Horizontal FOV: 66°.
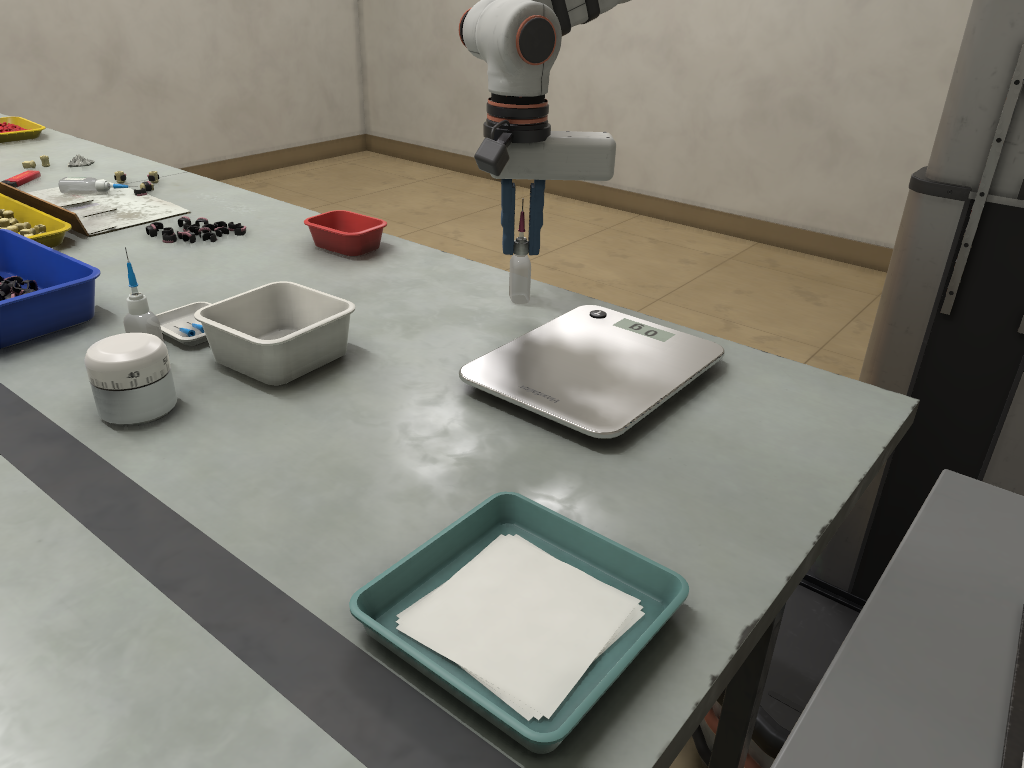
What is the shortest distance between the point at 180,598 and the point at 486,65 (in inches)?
158.12

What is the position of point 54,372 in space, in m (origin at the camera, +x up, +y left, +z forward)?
(0.011, 0.420, 0.729)

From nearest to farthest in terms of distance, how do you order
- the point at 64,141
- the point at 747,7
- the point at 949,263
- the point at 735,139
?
the point at 949,263 < the point at 64,141 < the point at 747,7 < the point at 735,139

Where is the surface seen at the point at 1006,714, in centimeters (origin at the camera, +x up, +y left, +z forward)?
(-19.1, -28.6, 46.0)

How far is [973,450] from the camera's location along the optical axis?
101.2 centimetres

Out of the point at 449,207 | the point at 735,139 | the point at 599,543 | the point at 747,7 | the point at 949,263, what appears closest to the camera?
the point at 599,543

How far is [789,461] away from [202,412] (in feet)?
1.597

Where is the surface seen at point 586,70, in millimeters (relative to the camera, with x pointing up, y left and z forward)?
(1476, -351, 3734)

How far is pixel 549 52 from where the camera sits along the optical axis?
0.763 meters

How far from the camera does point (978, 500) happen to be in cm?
64.2

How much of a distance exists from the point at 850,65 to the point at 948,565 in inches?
116.43

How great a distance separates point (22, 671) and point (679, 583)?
37.1 cm

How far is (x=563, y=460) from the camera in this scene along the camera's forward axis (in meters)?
0.624

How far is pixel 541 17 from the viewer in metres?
0.746

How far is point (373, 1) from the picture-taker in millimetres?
4413

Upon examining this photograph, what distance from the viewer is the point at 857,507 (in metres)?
1.143

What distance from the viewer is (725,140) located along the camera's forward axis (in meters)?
3.433

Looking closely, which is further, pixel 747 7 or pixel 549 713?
pixel 747 7

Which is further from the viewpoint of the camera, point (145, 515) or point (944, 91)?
point (944, 91)

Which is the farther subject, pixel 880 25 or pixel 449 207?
pixel 449 207

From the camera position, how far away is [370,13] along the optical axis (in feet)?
14.630

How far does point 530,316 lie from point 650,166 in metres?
3.054

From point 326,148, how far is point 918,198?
13.672 ft
